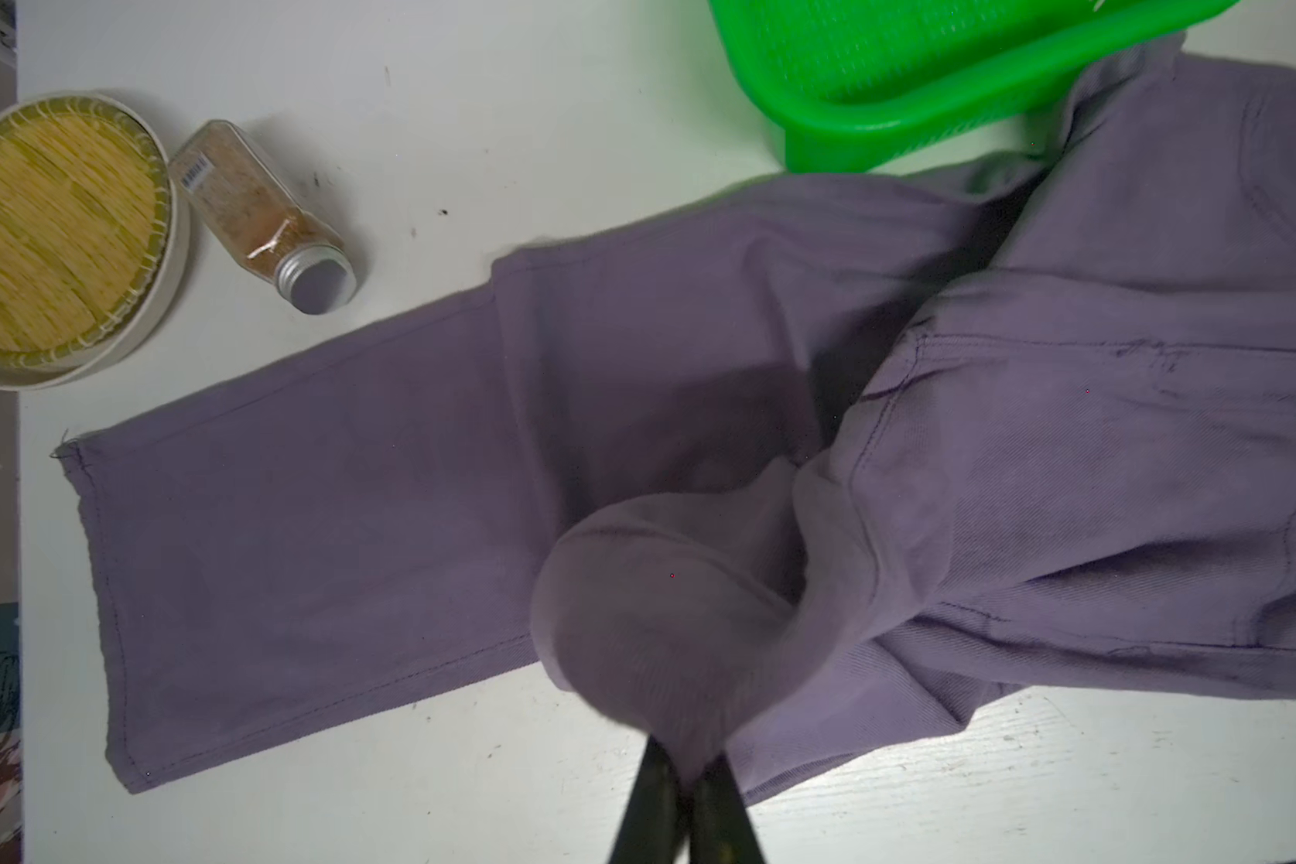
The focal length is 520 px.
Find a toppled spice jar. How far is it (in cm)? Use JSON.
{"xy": [281, 243], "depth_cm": 31.0}
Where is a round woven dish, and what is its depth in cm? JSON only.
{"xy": [59, 210], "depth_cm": 36.5}
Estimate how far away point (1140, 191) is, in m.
0.281
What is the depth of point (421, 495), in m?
0.329
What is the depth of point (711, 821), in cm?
7.1
